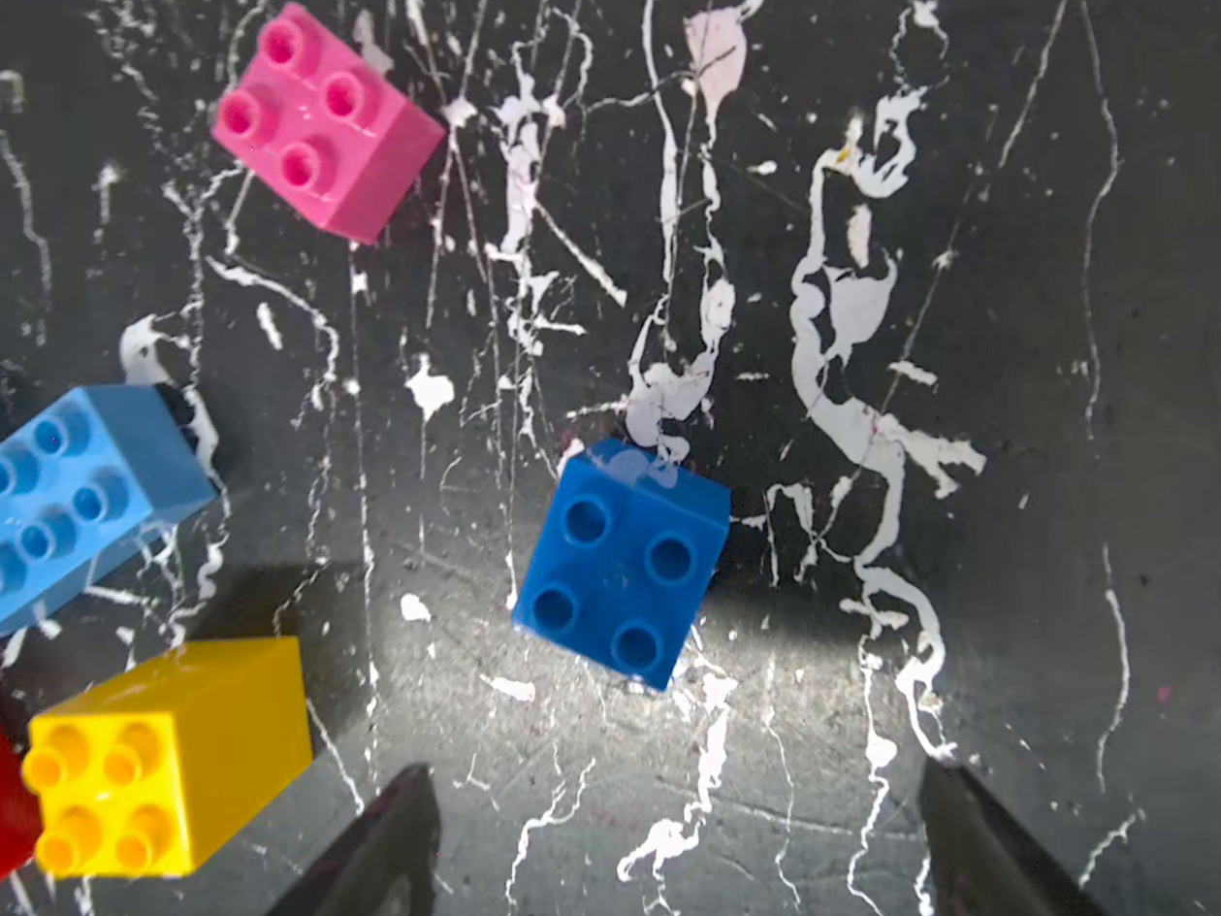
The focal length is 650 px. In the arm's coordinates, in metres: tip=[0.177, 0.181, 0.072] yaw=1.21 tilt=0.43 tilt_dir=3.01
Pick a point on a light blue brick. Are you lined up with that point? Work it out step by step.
Light blue brick: at (96, 478)
Spot straight below the gripper: (718, 635)
Gap right in the image ≈ -0.137 m
Gap up in the image ≈ 0.036 m
Image right, in the arm's axes = (cos(yaw), sin(yaw)) = (cos(1.21), sin(1.21)) = (0.353, 0.936)
Image up, in the arm's axes = (-sin(yaw), cos(yaw)) = (-0.936, 0.353)
Move = gap right * image right + gap up * image up = -0.137 * (0.353, 0.936) + 0.036 * (-0.936, 0.353) = (-0.082, -0.116) m
New position = tip + move = (0.177, 0.181) + (-0.082, -0.116) = (0.095, 0.065) m
Distance to move = sqrt((-0.082)^2 + (-0.116)^2) = 0.142 m
Lined up (within 0.02 m)? 0.142 >= 0.02, so no
